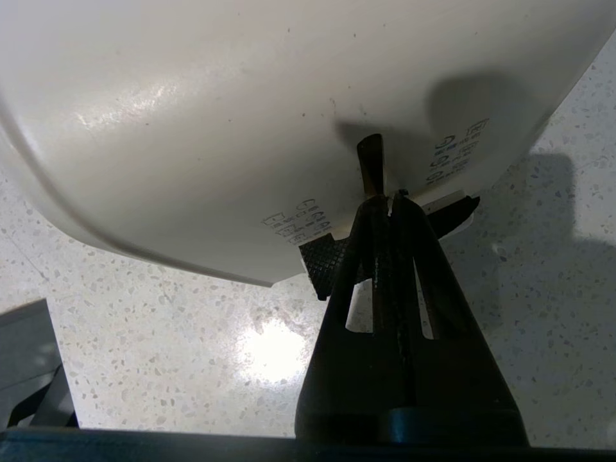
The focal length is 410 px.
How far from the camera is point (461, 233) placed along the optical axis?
200mm

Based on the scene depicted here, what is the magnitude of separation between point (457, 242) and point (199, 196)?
0.488 ft

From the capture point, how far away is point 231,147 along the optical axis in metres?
0.082

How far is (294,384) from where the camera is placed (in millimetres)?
212

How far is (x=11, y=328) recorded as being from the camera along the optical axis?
24.1 centimetres

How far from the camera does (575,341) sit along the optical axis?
7.44 inches

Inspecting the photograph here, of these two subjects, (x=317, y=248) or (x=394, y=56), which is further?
(x=317, y=248)

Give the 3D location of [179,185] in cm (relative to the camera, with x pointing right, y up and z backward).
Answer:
(-2.6, 0.9, -8.5)

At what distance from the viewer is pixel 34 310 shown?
236mm

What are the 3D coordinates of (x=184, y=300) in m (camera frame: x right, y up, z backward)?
(-0.064, -0.036, -0.219)

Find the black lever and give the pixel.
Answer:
(323, 260)

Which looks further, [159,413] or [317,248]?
[159,413]

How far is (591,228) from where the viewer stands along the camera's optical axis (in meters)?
0.190

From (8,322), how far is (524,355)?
275mm

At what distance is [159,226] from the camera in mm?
95

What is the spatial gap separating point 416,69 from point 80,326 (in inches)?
8.66

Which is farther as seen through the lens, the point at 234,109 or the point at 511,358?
the point at 511,358

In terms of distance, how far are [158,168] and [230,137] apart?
1.5cm
